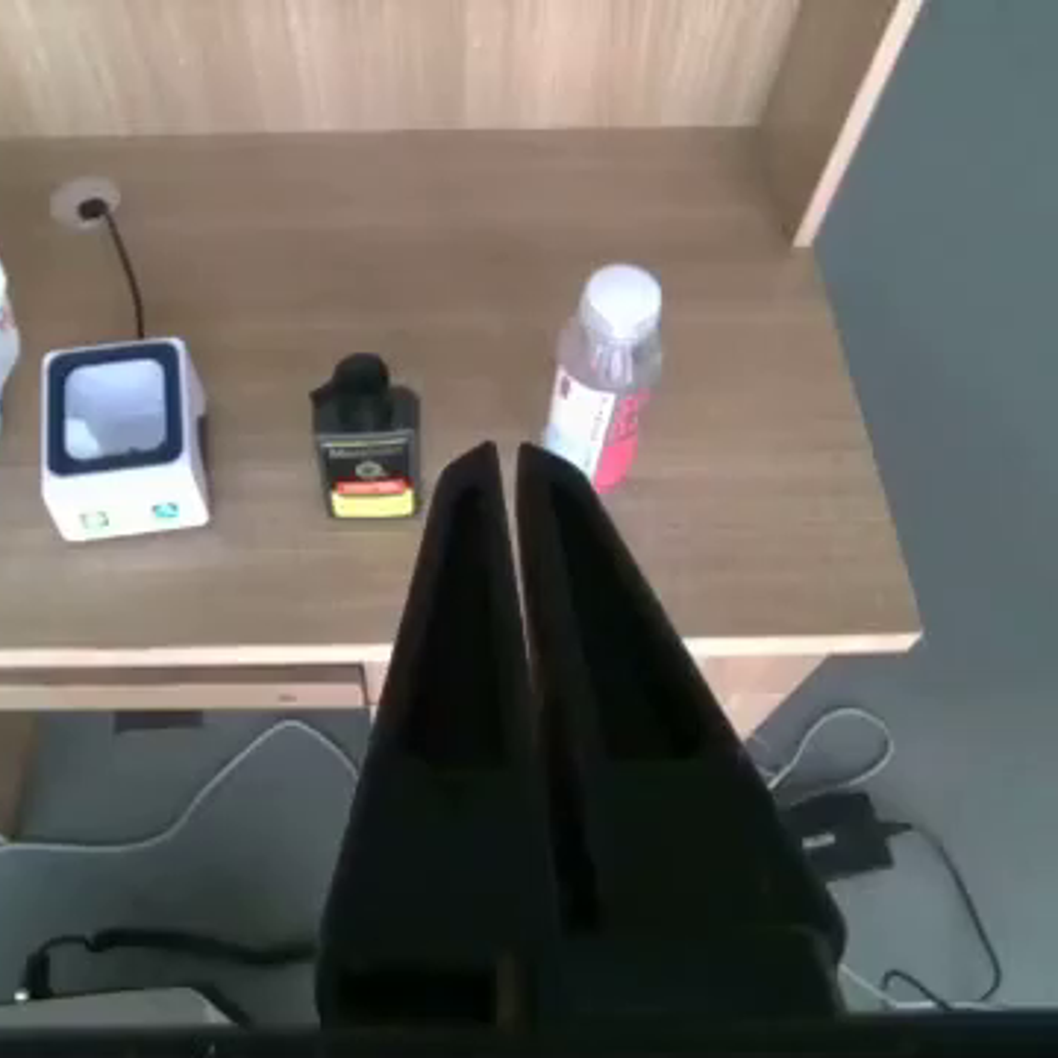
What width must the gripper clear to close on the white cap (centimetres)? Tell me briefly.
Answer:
To grasp the white cap, the gripper must open about 3.6 cm.
